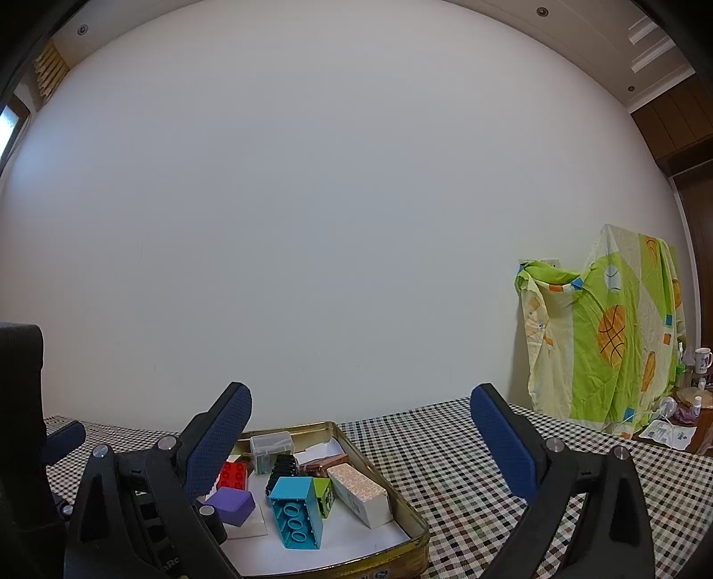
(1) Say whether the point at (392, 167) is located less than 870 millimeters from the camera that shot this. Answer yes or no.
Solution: yes
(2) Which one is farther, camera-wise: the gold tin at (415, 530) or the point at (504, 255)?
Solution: the point at (504, 255)
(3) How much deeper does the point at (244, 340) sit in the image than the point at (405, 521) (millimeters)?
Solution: about 260 millimeters
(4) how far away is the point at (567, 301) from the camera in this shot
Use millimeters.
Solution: about 511 millimeters
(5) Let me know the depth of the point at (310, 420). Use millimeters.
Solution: about 465 millimeters
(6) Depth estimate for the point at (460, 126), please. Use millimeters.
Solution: about 571 millimeters
